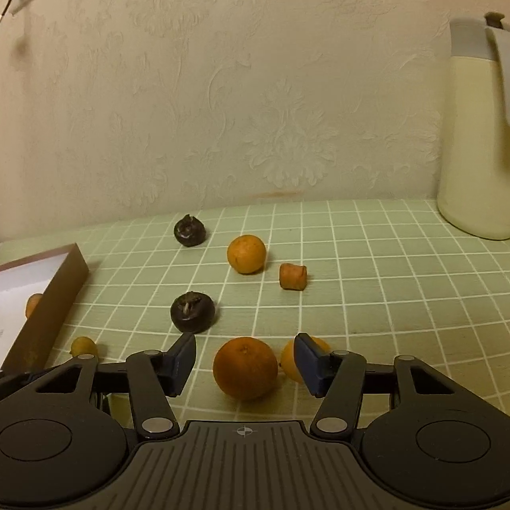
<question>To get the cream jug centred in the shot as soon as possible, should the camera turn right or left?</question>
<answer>right</answer>
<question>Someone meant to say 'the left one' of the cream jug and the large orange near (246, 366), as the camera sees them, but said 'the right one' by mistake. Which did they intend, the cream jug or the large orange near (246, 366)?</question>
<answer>the large orange</answer>
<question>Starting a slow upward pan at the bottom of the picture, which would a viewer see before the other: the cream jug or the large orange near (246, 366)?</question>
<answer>the large orange</answer>
